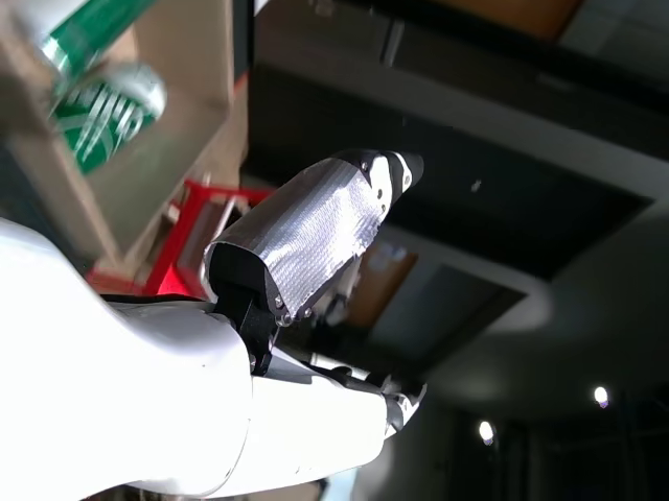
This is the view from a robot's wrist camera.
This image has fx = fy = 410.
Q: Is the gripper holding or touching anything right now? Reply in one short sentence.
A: No, there is nothing between the gripper's fingers.
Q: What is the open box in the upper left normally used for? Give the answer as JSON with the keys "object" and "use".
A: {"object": "open box", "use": "holding and carrying items"}
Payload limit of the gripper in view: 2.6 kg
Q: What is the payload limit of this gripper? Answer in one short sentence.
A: The gripper's payload limit is 2.6 kg.
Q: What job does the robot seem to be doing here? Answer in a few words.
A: Possibly picking or packing drinks
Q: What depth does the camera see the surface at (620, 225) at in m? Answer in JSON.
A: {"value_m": 2.2}
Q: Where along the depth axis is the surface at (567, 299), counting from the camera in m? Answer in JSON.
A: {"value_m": 2.8}
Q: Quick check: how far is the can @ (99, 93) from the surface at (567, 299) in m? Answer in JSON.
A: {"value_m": 3.0}
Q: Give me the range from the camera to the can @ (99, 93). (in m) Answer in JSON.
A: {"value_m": 0.3}
